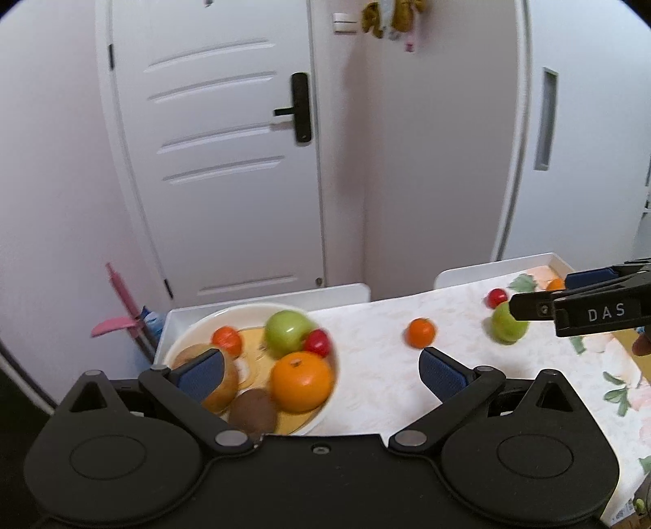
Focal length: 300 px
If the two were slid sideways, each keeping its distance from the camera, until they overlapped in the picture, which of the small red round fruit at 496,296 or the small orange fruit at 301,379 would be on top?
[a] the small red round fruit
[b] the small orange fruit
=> b
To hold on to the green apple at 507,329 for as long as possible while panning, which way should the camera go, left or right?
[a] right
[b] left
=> a
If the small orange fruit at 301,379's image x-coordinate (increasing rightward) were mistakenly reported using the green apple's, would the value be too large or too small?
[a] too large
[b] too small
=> a
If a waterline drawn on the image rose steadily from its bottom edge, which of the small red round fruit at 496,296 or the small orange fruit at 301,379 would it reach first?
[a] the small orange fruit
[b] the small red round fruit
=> a
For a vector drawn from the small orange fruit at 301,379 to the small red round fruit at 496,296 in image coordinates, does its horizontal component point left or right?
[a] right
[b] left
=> a
